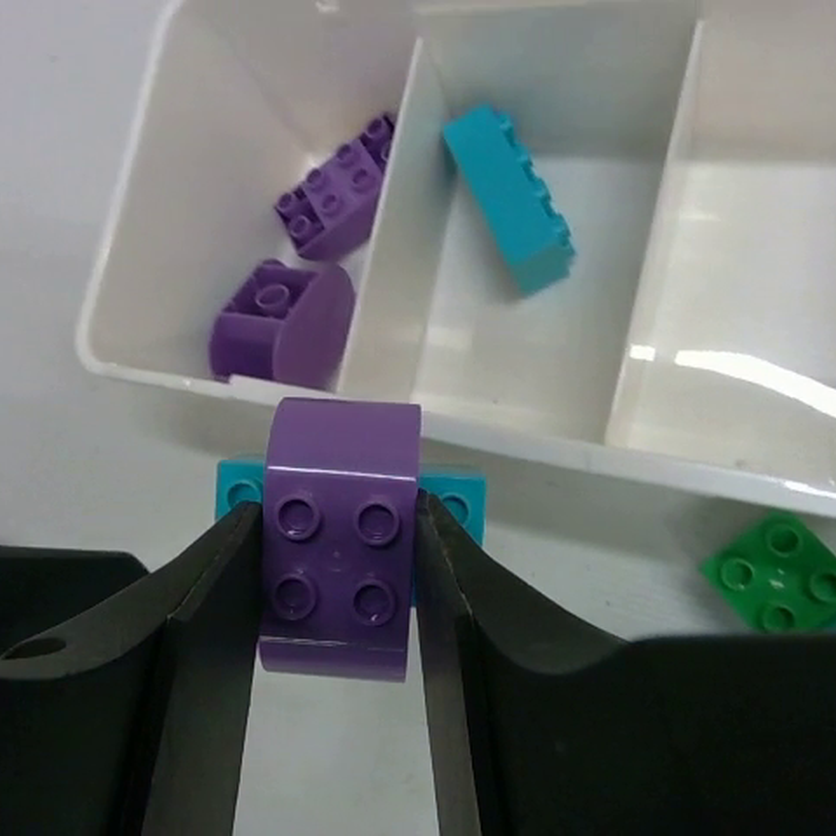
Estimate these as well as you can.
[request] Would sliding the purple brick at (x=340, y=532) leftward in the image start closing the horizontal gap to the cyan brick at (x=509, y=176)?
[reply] No.
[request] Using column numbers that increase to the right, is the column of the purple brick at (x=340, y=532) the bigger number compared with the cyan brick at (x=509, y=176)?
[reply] No.
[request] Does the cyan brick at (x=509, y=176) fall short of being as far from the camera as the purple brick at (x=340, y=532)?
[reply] No.
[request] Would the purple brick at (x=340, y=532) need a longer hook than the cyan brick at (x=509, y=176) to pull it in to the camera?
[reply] No.
